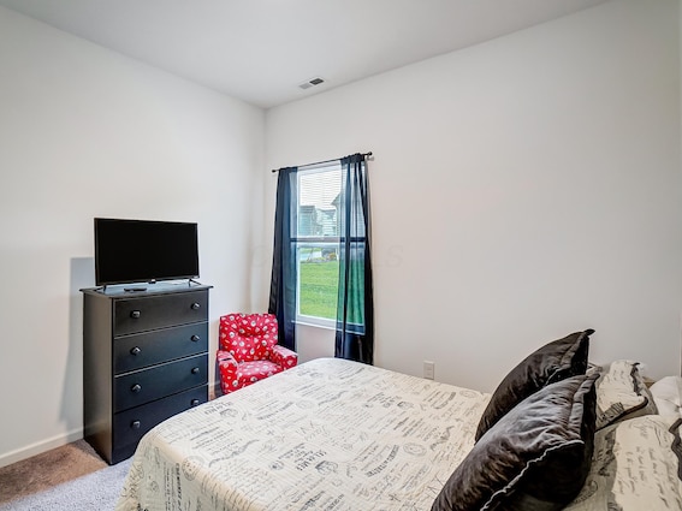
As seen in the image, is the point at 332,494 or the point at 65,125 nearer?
the point at 332,494

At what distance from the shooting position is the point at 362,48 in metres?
2.56

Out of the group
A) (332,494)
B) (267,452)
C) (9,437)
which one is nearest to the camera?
(332,494)

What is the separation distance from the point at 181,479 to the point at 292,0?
8.14ft

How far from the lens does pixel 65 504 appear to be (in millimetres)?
1766

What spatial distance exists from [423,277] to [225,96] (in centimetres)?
256

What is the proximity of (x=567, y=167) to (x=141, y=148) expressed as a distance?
3092mm

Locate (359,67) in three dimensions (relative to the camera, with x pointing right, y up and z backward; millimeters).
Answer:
(142, 1545, -2845)

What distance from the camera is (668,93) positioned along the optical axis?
77.2 inches

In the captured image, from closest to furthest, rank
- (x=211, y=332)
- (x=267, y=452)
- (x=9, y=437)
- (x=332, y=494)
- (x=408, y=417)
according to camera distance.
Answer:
1. (x=332, y=494)
2. (x=267, y=452)
3. (x=408, y=417)
4. (x=9, y=437)
5. (x=211, y=332)

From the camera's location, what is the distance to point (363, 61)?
2753 mm

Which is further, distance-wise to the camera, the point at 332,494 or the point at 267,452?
the point at 267,452

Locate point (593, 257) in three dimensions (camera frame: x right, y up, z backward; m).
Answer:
(1.52, -0.01, -2.15)

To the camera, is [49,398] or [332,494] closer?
[332,494]

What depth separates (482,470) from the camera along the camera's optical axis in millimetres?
866

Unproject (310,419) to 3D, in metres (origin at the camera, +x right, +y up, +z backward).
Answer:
(-0.14, -0.77, -1.61)

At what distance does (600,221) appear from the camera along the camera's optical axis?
2.13 metres

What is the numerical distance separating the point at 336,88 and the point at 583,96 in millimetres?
1935

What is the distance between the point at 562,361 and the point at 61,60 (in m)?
3.39

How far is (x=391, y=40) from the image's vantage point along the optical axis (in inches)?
97.0

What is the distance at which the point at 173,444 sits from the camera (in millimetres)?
1334

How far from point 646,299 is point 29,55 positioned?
4.05 m

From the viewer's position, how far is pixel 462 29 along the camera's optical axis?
7.70ft
